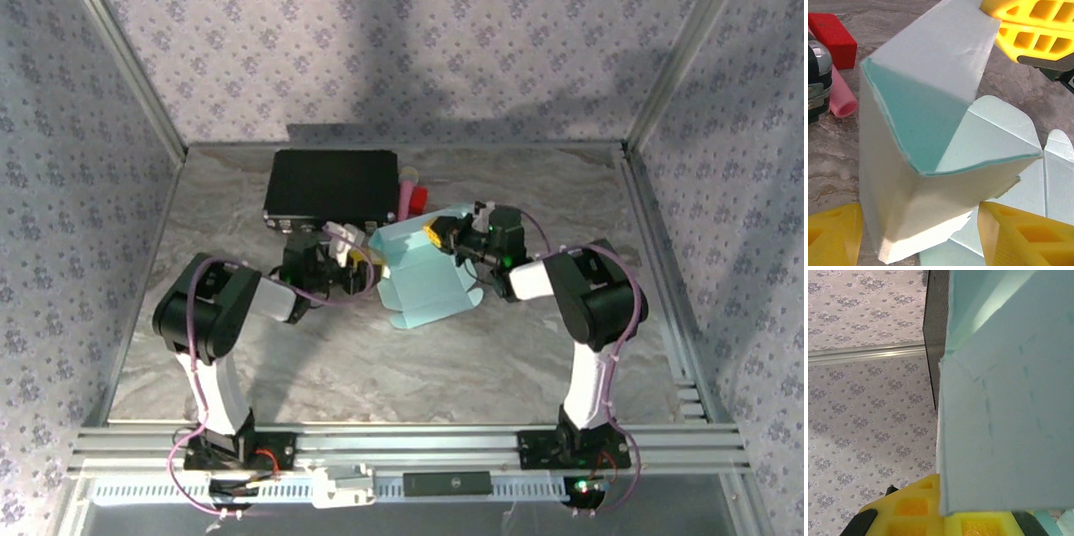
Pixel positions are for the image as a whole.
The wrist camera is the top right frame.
Query: How far does the red block at pixel (833, 39) sit from the gripper fingertips, in cm? Format: JSON
Result: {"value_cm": 18.7}
Query: camera to the pink tube at pixel (838, 91) distance pls
In cm, please. Format: JSON
Result: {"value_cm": 17.5}
Query: does the gripper need to shift right to line up with the pink tube at pixel (838, 91)
Format: JSON
Result: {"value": false}
